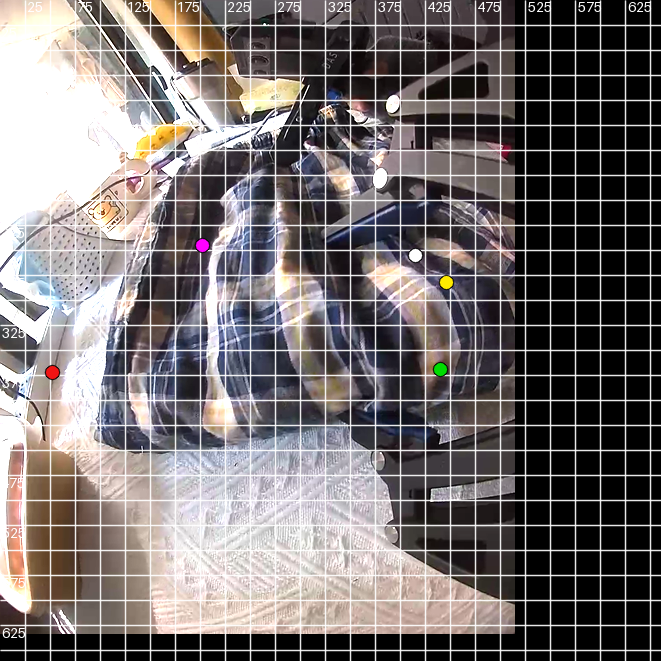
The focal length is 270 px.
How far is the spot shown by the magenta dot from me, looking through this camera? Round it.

6 inches

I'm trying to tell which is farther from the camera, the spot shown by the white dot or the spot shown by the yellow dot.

The spot shown by the white dot

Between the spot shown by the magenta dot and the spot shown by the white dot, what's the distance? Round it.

4 inches

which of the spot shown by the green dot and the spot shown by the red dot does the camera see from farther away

The spot shown by the red dot

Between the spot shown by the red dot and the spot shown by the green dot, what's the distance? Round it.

14 inches

